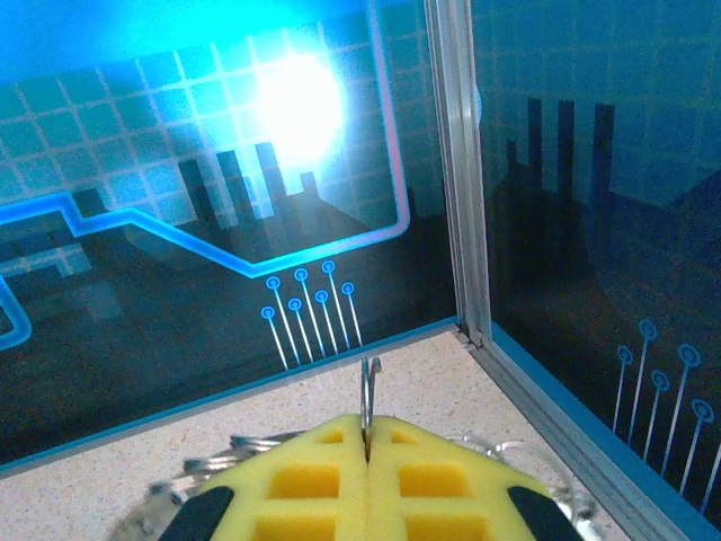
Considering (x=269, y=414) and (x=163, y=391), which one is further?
(x=163, y=391)

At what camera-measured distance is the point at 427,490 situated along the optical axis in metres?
0.073

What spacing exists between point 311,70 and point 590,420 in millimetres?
474

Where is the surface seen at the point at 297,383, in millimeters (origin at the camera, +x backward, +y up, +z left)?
(-574, -141, 84)

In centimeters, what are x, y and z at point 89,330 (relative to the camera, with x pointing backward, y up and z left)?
(-52.5, -6.7, 32.7)

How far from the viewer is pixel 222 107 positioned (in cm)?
46.7

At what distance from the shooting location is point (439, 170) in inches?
22.00

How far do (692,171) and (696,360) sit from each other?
0.135 metres

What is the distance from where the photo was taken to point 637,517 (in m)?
0.364

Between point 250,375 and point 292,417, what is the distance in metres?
0.116

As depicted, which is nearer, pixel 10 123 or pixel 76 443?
pixel 10 123

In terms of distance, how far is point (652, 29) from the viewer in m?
0.275

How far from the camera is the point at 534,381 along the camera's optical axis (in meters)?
0.536

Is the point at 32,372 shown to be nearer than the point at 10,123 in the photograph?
No

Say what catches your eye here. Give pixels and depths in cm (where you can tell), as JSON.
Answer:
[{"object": "thin polished wire ring", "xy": [367, 389]}, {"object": "blue printed wall panel", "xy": [227, 169], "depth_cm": 49.4}, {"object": "brushed aluminium corner post", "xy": [456, 169], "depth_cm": 53.6}]

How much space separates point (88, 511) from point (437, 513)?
0.540 meters

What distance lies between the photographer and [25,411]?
543 millimetres

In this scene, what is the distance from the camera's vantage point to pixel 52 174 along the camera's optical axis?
450mm
